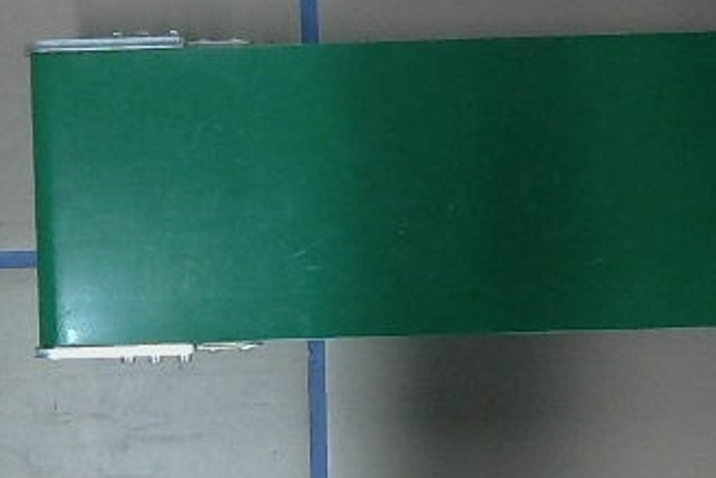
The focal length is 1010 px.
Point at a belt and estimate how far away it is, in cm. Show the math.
Pixel: (481, 182)
Endpoints: (516, 38), (525, 331)
Apparent span = sqrt((525 - 516)**2 + (331 - 38)**2) = 293 px
Physical span ~ 14.8 cm
Distance = focal length * physical span / apparent span = 1010 * 14.8 / 293 = 51.0 cm
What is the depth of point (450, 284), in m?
0.513
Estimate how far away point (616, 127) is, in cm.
51.2
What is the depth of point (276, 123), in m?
0.514
